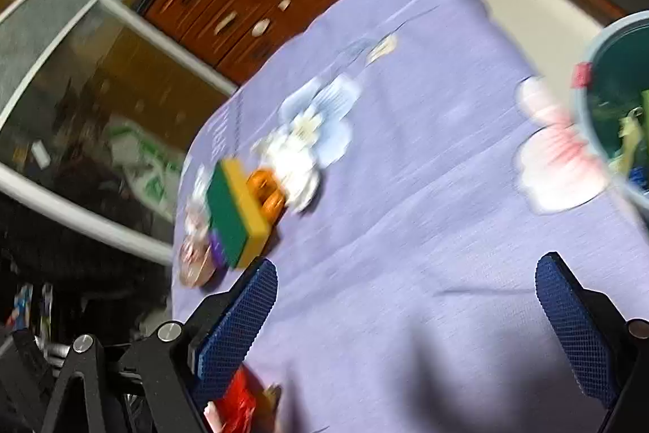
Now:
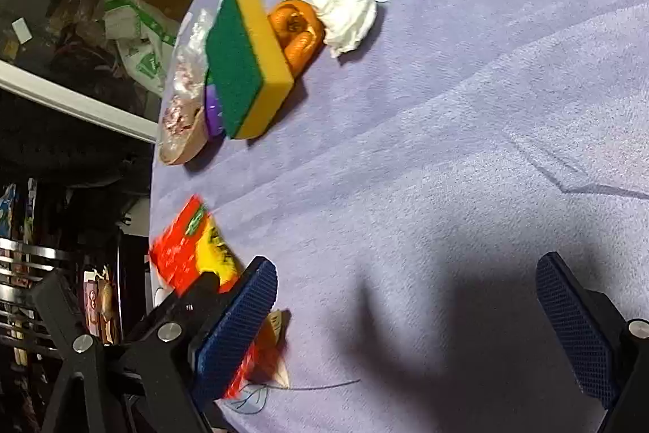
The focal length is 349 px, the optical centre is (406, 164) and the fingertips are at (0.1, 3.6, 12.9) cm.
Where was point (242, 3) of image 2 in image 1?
[228, 173]
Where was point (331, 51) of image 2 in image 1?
[292, 209]
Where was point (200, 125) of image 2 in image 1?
[209, 258]
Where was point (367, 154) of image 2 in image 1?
[320, 279]
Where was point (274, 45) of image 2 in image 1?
[254, 206]
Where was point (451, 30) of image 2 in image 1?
[365, 190]
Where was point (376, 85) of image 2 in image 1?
[323, 231]
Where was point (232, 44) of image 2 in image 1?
[225, 204]
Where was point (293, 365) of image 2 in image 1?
[286, 423]
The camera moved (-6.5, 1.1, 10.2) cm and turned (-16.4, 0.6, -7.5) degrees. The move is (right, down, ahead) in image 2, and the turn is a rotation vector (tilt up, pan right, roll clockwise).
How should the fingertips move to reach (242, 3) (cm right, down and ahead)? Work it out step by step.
In image 1: (228, 173)
Lens distortion: too large to triangulate
Depth ≈ 23.2 cm
Right of the camera ≈ -13.0 cm
Down from the camera ≈ -12.7 cm
Offset = (right, down, depth) - fingertips = (-13.0, -12.7, 23.2) - (0.1, 3.6, 12.9) = (-13.1, -16.3, 10.3) cm
Between the fingers? no
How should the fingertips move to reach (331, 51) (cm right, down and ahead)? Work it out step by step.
In image 1: (292, 209)
Lens distortion: too large to triangulate
Depth ≈ 23.0 cm
Right of the camera ≈ -5.3 cm
Down from the camera ≈ -7.9 cm
Offset = (right, down, depth) - fingertips = (-5.3, -7.9, 23.0) - (0.1, 3.6, 12.9) = (-5.4, -11.5, 10.1) cm
Between the fingers? no
